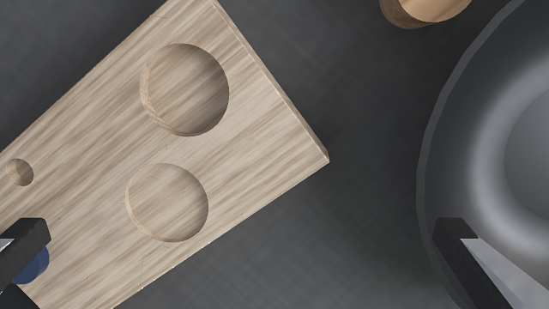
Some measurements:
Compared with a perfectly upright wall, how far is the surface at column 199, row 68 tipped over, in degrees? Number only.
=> 90
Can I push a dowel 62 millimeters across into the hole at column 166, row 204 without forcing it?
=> No.
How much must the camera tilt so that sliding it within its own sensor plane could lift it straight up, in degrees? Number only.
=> 74
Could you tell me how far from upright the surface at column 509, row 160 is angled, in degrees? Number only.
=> 90
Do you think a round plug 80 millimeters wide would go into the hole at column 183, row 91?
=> No.
